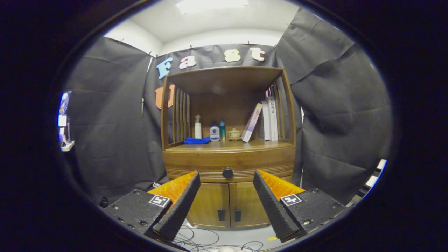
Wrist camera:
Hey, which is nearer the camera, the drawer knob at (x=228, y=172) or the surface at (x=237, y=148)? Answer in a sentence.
I'd say the drawer knob at (x=228, y=172).
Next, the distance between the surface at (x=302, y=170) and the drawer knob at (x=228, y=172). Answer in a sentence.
They're about 96.8 cm apart.
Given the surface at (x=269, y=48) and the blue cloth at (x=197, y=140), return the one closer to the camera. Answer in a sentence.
It's the blue cloth at (x=197, y=140).
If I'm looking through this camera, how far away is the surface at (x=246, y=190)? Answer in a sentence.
That's 38.1 cm.
